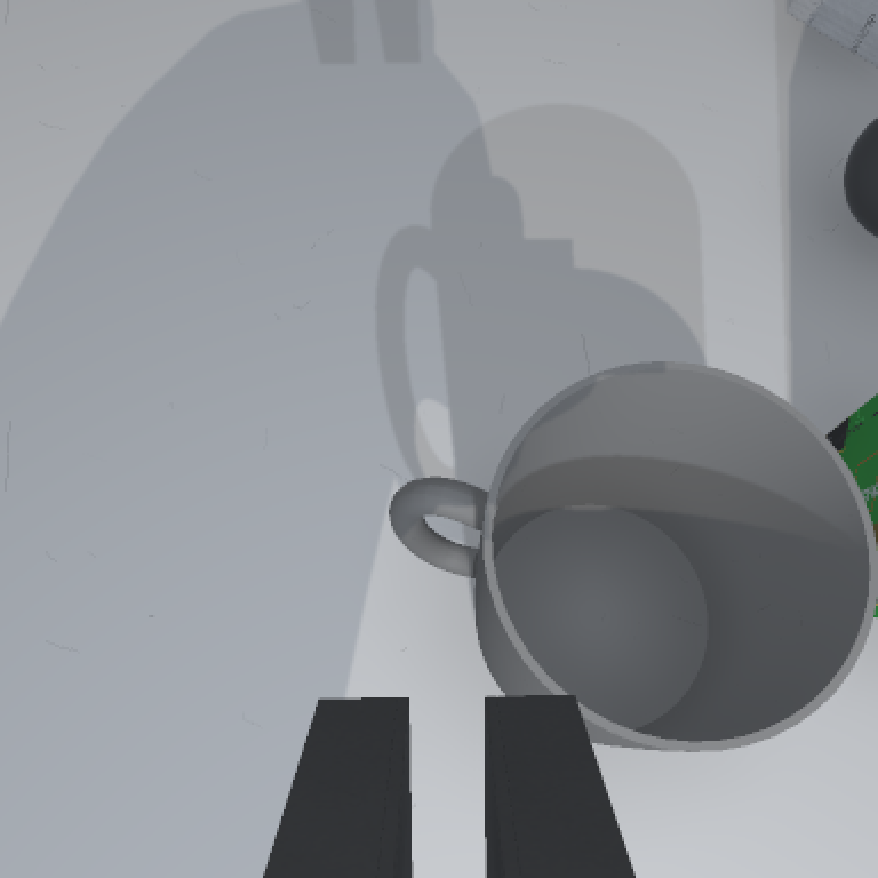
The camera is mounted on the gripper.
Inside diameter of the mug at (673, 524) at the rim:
86mm
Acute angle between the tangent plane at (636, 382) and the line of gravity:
1 deg
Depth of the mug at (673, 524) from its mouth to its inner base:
118mm
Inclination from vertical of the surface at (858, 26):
0 deg
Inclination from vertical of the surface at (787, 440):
0 deg
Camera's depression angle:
71 deg
